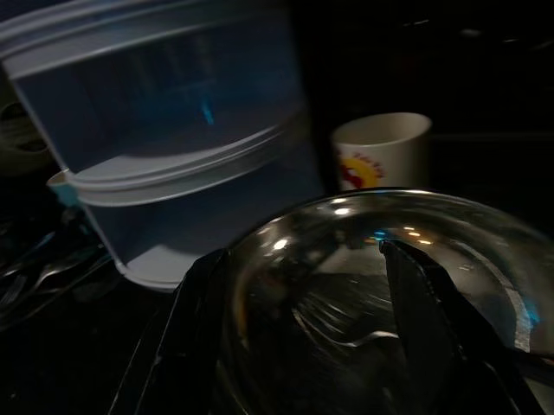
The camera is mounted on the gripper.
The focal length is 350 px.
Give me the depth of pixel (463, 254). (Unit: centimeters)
About 20.3 cm.
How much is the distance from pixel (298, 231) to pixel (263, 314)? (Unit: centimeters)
About 6.3 cm.
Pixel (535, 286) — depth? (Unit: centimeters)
About 17.6 cm.
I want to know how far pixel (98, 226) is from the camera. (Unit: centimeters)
About 34.9 cm.
